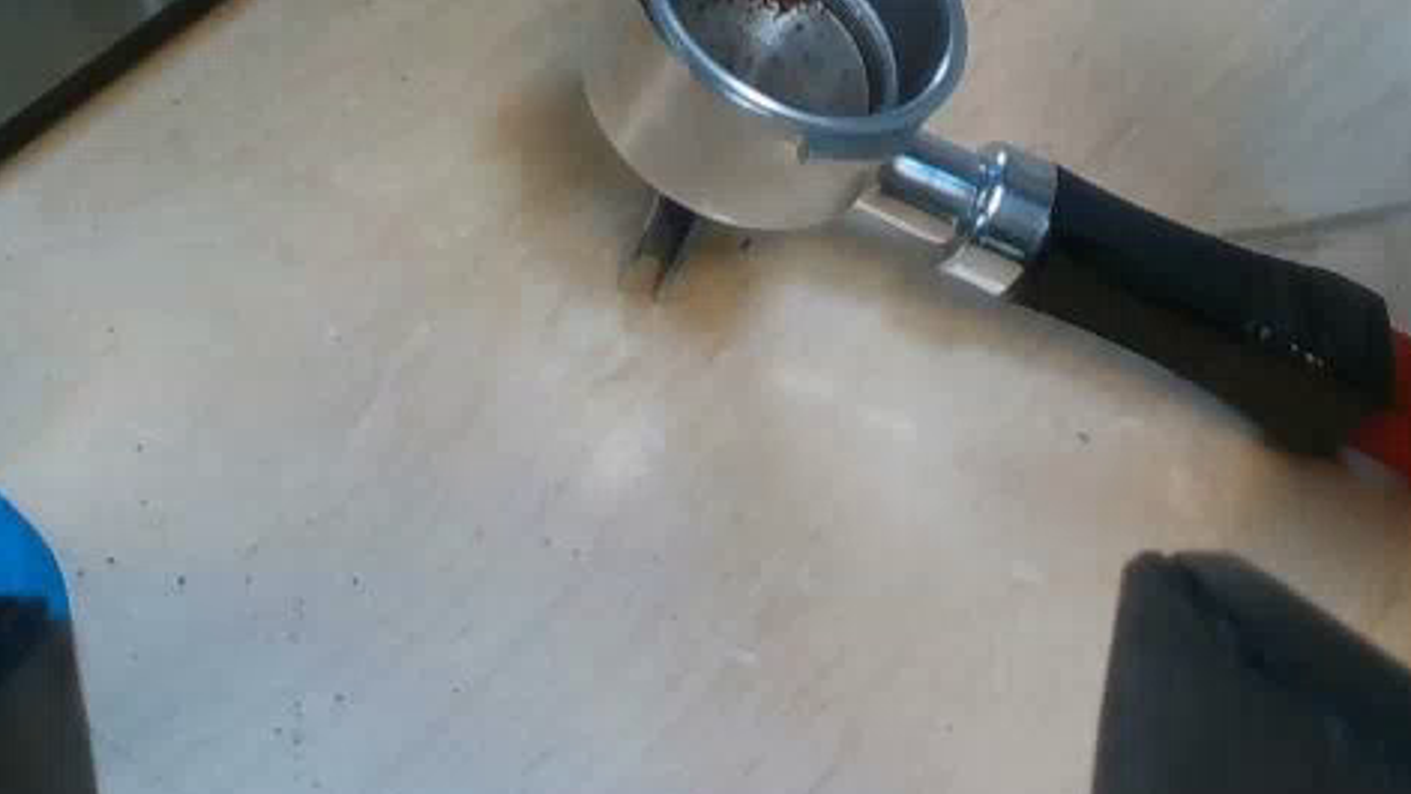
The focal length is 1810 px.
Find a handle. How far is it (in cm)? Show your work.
Pixel: (1283, 337)
Opposite edges: (1039, 252), (1393, 393)
Size in the image = sqrt((1393 - 1039)**2 + (393 - 252)**2) = 381 px
Physical size ~ 6.9 cm
Distance from the camera = focal length * physical size / size in the image = 1810 * 6.9 / 381 = 32.8 cm
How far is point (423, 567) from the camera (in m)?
0.30
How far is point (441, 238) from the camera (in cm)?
34.0
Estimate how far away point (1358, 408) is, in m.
0.33
